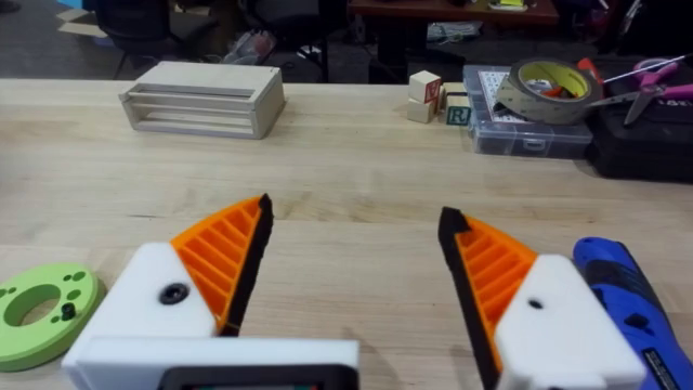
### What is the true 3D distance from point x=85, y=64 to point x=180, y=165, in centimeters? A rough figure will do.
310

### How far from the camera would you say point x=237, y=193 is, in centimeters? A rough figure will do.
44

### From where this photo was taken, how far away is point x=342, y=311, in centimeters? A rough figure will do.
32

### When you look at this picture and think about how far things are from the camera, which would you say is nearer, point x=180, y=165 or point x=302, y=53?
point x=180, y=165

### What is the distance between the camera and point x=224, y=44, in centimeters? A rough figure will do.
281

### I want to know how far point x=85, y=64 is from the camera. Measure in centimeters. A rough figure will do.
289

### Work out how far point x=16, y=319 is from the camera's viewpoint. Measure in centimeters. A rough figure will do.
31

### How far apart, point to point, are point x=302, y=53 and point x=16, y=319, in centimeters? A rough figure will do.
278

